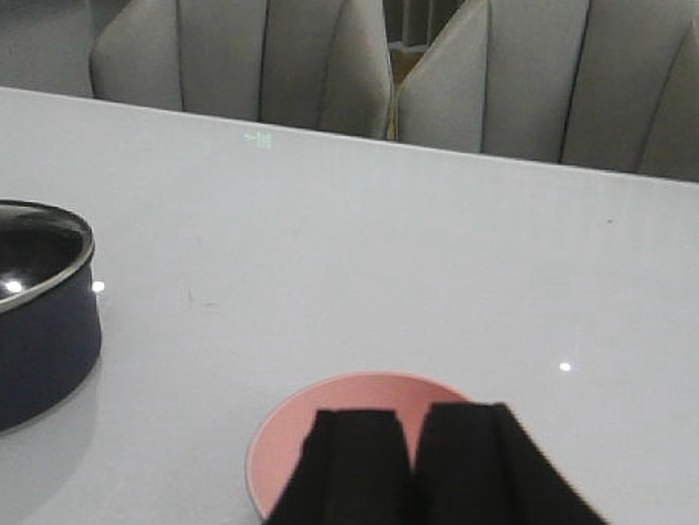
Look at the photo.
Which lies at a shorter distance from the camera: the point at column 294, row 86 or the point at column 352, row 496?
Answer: the point at column 352, row 496
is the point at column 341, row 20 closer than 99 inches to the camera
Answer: yes
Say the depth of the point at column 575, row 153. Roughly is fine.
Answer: 44 inches
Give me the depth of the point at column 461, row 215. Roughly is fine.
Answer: 30 inches
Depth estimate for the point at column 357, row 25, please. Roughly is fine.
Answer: 44 inches
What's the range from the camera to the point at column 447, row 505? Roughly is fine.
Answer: 3 inches
